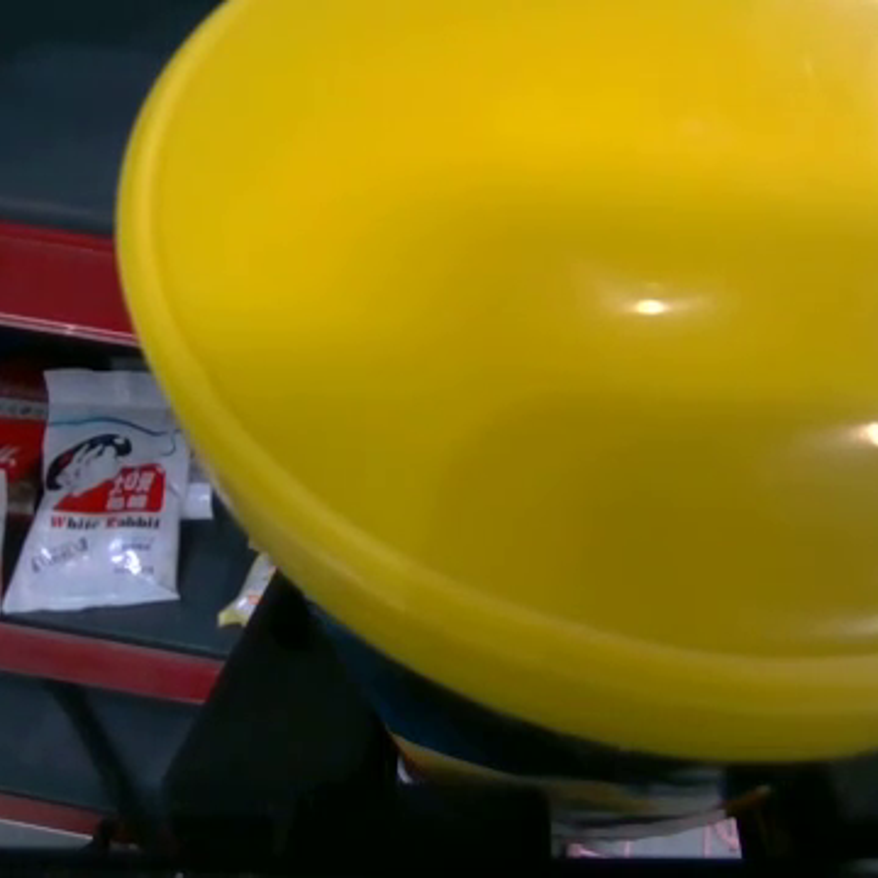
In top-left-origin pixel coordinates, would checking whether the y of the red shelf lip is below the y of the white packet located at <101, 549> numerically return true?
A: yes
B: no
A
Towing the white packet located at <101, 549> and the red shelf lip away from the lens together, is the white packet located at <101, 549> the trailing one?
A: yes
B: no
B
Using a camera frame where z increases straight out from the lens, is the z value of the white packet located at <101, 549> larger than that of the red shelf lip?
A: yes
B: no
A
